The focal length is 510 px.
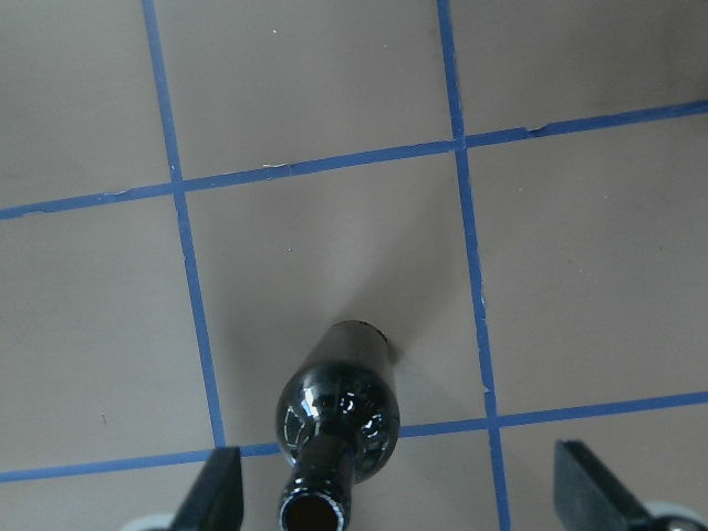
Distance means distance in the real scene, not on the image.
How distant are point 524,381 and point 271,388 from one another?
21.8cm

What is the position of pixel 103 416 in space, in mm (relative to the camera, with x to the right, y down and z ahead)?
(-232, 139, 459)

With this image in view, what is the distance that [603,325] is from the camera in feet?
1.40

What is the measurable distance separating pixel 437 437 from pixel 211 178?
0.29 meters

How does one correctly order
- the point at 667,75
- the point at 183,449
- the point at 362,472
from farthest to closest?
1. the point at 183,449
2. the point at 667,75
3. the point at 362,472

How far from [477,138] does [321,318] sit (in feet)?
0.65

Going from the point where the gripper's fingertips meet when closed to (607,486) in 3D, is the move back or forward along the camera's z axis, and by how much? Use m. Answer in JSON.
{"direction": "back", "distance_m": 0.041}

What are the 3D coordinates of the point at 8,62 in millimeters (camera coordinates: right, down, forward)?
(-302, -171, 435)

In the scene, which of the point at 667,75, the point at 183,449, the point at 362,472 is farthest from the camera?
the point at 183,449

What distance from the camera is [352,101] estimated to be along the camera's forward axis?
0.42 meters

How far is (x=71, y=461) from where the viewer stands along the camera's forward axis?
46.5 cm

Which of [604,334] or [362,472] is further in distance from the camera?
[604,334]

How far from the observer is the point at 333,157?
42.6 cm

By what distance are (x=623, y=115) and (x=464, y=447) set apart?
30.5cm

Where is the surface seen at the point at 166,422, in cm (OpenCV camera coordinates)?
(-17.3, 14.3, 45.6)

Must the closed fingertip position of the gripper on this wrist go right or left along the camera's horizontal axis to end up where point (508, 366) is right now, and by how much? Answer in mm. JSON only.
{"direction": "right", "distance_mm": 114}

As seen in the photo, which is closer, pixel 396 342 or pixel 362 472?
pixel 362 472

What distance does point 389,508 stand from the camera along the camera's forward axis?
1.478ft

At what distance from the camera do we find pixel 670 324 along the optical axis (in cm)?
42.2

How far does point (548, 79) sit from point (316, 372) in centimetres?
29.9

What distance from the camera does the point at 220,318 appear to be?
0.44 m

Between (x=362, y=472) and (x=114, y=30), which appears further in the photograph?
(x=114, y=30)

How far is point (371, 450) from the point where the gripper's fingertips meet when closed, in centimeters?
11.3

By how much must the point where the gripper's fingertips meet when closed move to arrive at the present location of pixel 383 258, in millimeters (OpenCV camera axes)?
(8, -63, 272)

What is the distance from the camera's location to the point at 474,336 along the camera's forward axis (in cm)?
43.3

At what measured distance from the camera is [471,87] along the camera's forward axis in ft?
1.36

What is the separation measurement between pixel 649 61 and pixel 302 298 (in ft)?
1.12
